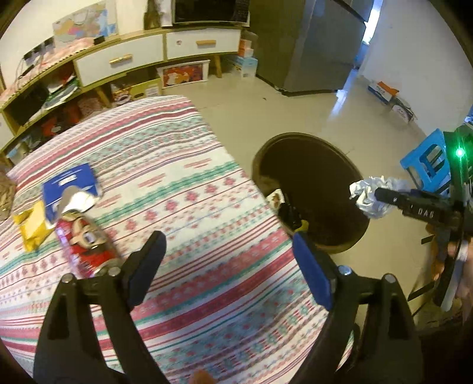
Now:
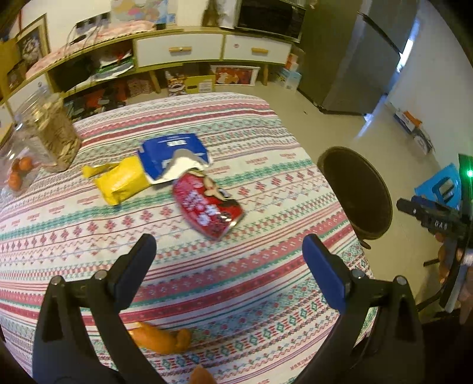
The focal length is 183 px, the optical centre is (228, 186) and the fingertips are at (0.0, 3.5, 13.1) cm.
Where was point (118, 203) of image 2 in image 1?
[35, 248]
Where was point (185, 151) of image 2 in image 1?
[73, 188]
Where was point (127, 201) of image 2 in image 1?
[42, 245]
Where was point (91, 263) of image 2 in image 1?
[28, 303]
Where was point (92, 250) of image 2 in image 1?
[27, 291]
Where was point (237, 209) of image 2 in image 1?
[100, 257]
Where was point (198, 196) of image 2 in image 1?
[67, 245]
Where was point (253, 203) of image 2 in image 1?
[139, 240]
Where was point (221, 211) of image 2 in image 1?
[83, 260]
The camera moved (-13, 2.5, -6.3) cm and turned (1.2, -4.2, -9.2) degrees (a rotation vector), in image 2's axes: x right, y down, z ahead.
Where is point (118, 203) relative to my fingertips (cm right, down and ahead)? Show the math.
In image 1: (35, 248)
Lens distortion: too large to triangulate
Estimated depth: about 21.0 cm
Right of the camera: about -14.7 cm
Down from the camera: about 2.4 cm
Offset = (right, down, depth) - fingertips = (-14.7, 2.4, 21.0) - (0.0, 3.5, 13.1) = (-14.7, -1.1, 7.9) cm
Between the fingers? no
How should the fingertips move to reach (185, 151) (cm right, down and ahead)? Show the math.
In image 1: (73, 188)
Lens distortion: too large to triangulate
Estimated depth: about 25.5 cm
Right of the camera: about -6.2 cm
Down from the camera: about -5.0 cm
Offset = (right, down, depth) - fingertips = (-6.2, -5.0, 25.5) - (0.0, 3.5, 13.1) = (-6.2, -8.5, 12.4) cm
Between the fingers? no
